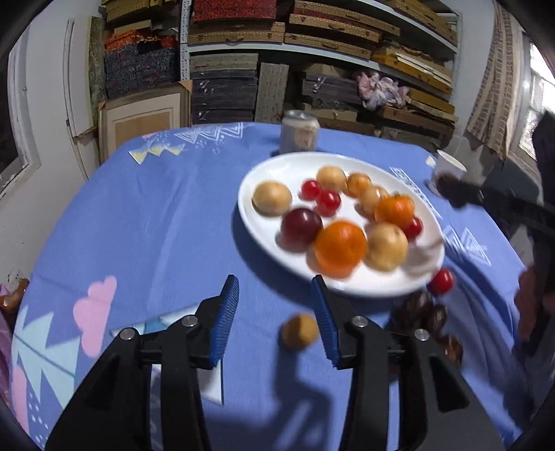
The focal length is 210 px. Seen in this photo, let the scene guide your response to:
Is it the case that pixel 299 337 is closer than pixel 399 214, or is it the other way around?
pixel 299 337

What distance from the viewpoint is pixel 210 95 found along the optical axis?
1.04m

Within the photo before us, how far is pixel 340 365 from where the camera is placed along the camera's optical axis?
0.06m

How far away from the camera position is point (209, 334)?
0.238ft

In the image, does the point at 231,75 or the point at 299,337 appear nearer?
the point at 299,337

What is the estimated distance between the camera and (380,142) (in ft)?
1.70

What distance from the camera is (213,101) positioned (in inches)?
42.19

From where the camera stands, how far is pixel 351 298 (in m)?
0.18

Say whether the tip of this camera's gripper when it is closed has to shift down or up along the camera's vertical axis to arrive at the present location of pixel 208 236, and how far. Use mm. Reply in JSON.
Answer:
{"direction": "up", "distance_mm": 26}

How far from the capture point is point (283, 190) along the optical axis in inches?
9.20

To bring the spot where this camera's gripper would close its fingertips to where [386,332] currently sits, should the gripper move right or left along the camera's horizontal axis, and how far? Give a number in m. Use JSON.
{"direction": "right", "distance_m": 0.043}

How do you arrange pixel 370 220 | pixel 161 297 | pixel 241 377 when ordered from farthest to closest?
pixel 370 220
pixel 161 297
pixel 241 377

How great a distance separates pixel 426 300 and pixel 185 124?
1273 millimetres

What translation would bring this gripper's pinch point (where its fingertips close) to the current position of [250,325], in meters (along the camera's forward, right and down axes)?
(0.027, -0.018, 0.043)

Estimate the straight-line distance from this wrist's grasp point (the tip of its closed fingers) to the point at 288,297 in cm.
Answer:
5.6

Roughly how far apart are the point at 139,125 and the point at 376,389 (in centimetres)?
137.8

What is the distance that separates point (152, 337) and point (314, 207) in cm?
23.0

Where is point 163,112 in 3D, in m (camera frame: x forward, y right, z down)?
(0.951, -0.616, -0.647)

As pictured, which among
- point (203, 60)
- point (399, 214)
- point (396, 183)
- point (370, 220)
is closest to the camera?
point (399, 214)

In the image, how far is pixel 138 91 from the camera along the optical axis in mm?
910

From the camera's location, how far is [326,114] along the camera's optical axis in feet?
3.77

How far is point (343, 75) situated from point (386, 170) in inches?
43.32

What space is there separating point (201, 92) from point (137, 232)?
1167 millimetres

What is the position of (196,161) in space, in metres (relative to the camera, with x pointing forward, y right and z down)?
(0.348, -0.138, -0.119)

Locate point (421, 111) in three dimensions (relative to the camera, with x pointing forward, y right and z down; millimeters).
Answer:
(1015, 989, -785)

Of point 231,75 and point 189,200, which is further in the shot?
point 231,75

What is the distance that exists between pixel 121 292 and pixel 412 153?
70.0 centimetres
